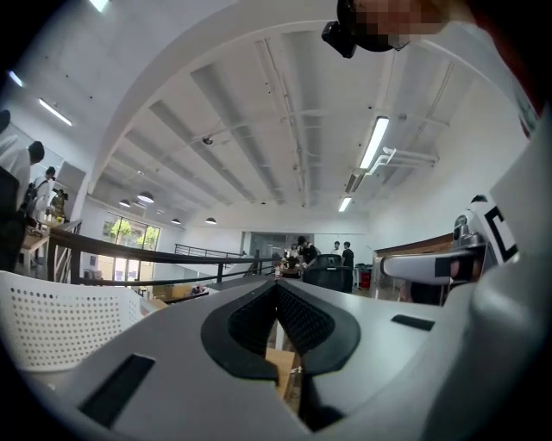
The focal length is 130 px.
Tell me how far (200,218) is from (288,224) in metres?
4.720

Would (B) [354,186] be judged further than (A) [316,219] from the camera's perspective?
No

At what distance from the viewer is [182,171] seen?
396.1 centimetres

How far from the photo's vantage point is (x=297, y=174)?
3579 mm

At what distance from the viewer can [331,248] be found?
492.9cm

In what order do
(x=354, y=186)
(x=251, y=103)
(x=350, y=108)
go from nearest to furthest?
1. (x=350, y=108)
2. (x=251, y=103)
3. (x=354, y=186)

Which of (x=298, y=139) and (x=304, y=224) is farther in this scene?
(x=304, y=224)

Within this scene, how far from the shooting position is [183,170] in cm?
397.8

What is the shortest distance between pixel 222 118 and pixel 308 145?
1.889m

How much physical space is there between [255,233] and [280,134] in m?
4.529

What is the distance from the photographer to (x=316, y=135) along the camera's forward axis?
2.360 m

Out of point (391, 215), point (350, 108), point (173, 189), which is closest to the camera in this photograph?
point (350, 108)

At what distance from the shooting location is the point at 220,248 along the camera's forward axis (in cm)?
604.6

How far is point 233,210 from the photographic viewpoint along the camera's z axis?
251.17 inches

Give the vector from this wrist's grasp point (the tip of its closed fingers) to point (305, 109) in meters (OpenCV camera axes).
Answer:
(0.543, -1.960, 1.743)

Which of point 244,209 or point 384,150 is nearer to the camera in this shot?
point 384,150

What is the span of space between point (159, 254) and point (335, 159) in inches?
144.36

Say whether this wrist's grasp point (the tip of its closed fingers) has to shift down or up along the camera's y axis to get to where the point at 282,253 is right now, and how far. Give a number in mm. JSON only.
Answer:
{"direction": "down", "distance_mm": 1519}

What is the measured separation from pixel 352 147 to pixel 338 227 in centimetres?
338.6

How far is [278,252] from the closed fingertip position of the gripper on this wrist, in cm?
587.6

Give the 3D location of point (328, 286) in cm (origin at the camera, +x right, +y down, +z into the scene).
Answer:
(55.6, 70.0, 120.0)

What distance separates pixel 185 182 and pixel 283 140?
422.2 cm

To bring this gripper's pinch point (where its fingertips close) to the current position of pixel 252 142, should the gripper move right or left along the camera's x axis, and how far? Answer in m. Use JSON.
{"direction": "left", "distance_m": 0.533}

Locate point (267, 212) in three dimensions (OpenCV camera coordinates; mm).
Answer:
(-297, -299, 6036)

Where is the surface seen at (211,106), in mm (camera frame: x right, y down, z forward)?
(-1108, -2003, 1755)

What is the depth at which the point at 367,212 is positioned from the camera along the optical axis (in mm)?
4933

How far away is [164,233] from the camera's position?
555.8cm
